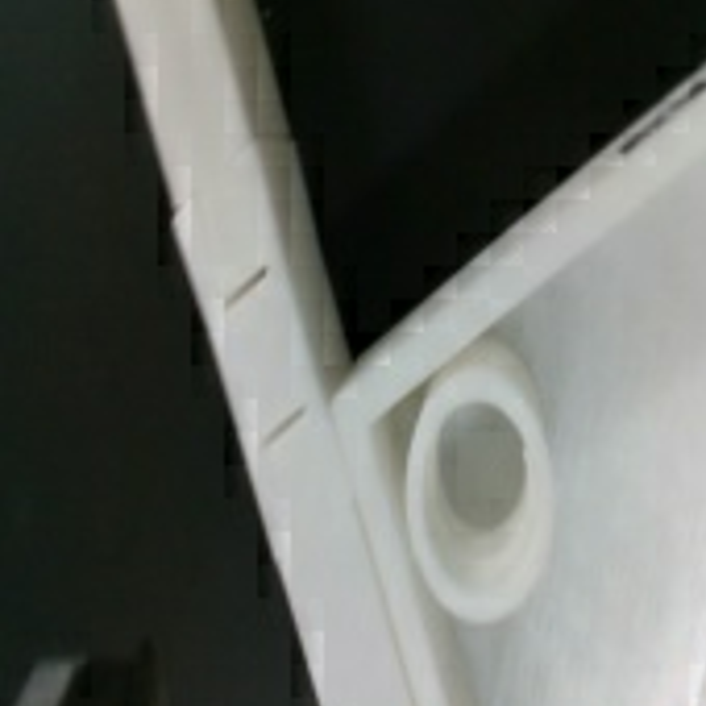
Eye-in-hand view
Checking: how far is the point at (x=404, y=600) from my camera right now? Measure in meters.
0.152 meters
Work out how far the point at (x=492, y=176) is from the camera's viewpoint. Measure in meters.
0.166 meters
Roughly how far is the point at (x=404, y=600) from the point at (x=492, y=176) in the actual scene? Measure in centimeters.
6.4 centimeters
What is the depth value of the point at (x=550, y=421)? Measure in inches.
6.5 inches
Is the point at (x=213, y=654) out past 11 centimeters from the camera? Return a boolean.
true
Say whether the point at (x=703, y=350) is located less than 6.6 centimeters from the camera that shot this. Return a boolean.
false
